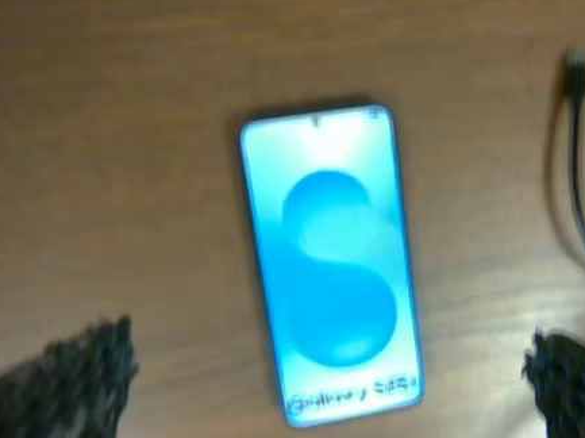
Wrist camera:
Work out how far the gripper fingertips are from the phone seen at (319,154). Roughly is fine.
about 0.13m

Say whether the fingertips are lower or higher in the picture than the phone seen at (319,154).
lower

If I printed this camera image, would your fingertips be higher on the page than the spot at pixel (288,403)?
yes

